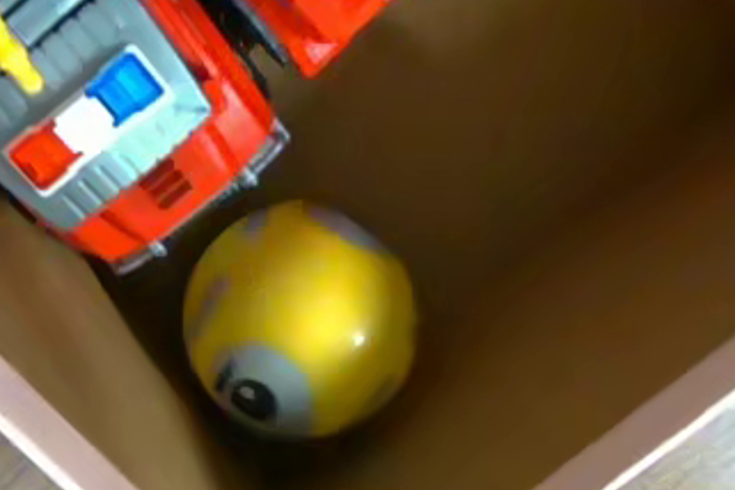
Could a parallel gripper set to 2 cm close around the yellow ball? no
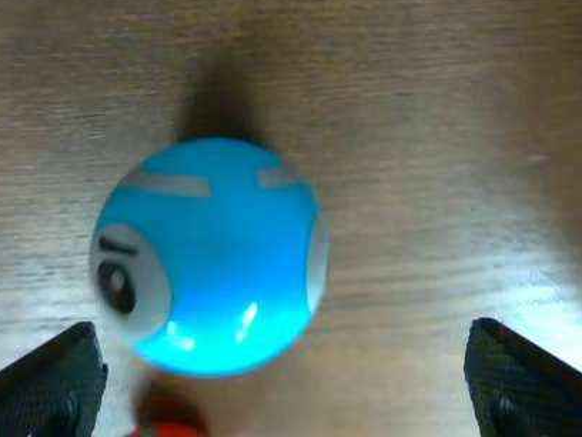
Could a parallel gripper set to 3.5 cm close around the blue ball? no
